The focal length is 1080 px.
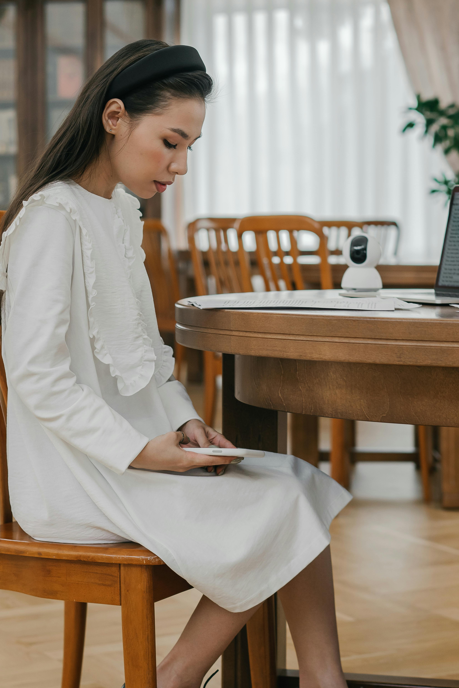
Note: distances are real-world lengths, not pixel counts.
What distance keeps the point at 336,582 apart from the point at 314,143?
15.0 ft

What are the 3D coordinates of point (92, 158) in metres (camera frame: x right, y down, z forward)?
(-0.19, -0.25, 1.47)

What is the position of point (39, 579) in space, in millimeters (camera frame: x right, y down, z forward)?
(-240, 298, 1364)

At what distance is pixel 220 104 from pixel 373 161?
103 centimetres

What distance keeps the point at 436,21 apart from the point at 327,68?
728mm

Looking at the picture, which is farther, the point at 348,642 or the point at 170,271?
the point at 170,271

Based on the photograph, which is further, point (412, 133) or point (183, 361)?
point (412, 133)

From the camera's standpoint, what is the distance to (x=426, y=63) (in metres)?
6.34

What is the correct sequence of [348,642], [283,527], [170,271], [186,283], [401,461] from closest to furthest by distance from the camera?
[283,527], [348,642], [401,461], [170,271], [186,283]

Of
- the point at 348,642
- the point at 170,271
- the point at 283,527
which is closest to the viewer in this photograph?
the point at 283,527

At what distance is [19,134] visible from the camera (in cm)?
679

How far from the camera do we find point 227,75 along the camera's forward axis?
6.82m

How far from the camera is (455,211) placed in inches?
69.2

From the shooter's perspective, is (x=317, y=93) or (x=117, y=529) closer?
(x=117, y=529)

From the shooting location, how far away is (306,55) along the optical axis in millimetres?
6674

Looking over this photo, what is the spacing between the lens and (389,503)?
335cm

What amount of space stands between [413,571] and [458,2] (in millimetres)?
4519

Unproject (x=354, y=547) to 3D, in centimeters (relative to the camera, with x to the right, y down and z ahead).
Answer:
(33, 53, 280)

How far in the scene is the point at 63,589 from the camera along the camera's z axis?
4.44 feet

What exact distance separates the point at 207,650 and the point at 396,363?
0.48 metres

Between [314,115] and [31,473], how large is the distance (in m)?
5.56

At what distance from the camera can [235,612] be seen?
135cm

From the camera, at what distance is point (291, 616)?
145cm
